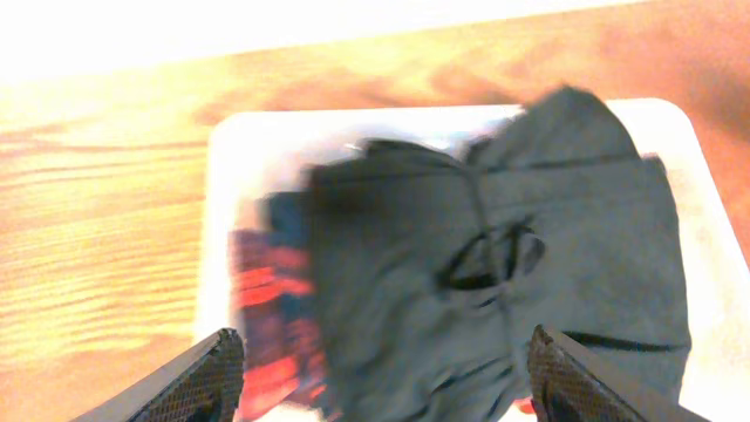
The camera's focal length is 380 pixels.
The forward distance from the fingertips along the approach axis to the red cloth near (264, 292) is 15.5 centimeters.
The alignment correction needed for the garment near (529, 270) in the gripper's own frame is 10.2 centimeters to the right and 7.5 centimeters down.
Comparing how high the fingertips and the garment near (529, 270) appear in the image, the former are lower.
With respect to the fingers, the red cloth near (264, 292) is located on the left.
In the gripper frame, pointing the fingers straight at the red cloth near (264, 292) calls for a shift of 8.3 centimeters to the left and 10.5 centimeters down.
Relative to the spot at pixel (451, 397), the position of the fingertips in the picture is higher.
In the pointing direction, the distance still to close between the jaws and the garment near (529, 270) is 14.1 centimeters.
